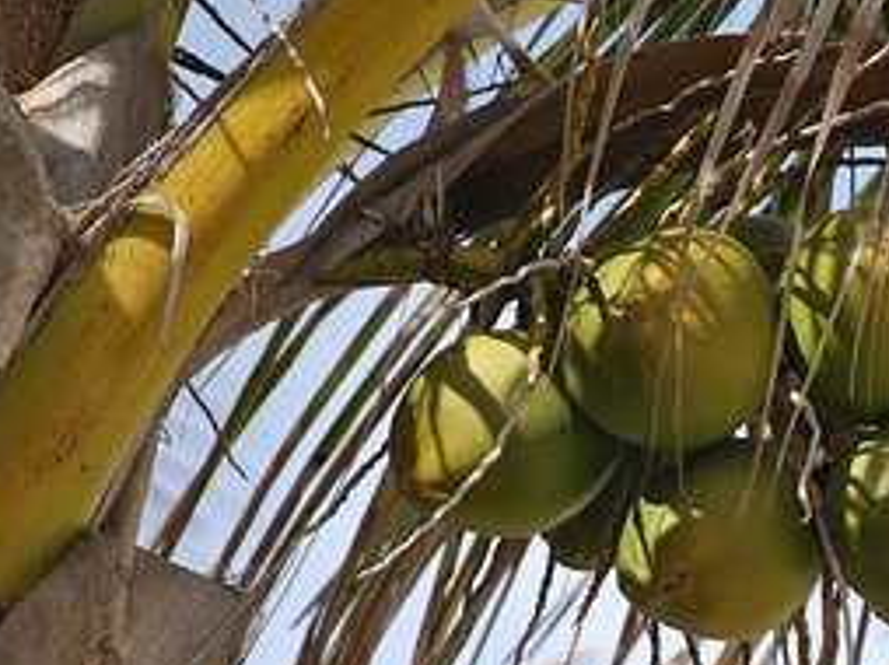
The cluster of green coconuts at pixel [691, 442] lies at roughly 3.78 m from the camera.
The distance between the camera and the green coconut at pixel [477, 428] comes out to 3.79 m.
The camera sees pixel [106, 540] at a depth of 3.84 m.
